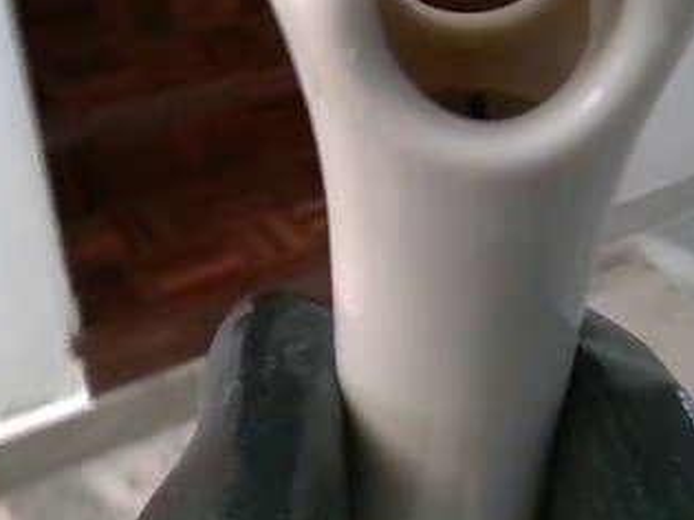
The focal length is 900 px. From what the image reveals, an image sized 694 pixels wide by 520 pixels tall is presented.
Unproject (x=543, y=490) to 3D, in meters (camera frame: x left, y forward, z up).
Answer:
(-0.019, 0.084, -0.022)

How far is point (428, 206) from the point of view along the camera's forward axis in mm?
62

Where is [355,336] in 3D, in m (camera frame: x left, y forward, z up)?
(-0.001, 0.073, -0.006)

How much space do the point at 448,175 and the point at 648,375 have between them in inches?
1.27

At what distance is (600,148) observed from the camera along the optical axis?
0.201 feet

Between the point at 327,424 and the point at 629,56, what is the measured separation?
38 mm

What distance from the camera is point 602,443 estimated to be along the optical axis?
2.90 inches

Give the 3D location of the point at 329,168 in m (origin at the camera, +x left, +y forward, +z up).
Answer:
(0.001, 0.066, 0.007)

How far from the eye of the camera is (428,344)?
6.9 centimetres

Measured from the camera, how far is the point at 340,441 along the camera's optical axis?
77mm

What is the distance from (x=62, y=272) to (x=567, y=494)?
939 millimetres

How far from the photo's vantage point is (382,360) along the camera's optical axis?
0.072 meters

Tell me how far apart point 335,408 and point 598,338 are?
2.6 cm

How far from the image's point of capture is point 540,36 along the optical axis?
70 mm

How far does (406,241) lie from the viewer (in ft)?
0.211

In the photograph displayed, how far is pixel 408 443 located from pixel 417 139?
29mm

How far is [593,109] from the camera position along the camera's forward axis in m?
0.060
